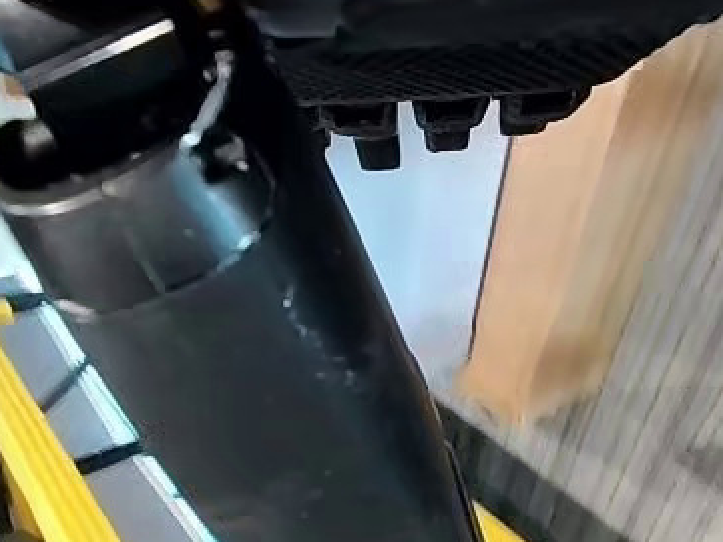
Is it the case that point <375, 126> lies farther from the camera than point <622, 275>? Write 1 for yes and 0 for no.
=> 0
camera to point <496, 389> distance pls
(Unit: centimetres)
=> Around 73 cm
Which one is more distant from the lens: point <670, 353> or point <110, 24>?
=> Point <670, 353>
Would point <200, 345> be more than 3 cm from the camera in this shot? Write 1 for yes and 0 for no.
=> 1
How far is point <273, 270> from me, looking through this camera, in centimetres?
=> Around 7 cm
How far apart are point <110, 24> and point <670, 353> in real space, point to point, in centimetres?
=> Around 81 cm
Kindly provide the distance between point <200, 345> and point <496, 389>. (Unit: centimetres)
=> Around 71 cm
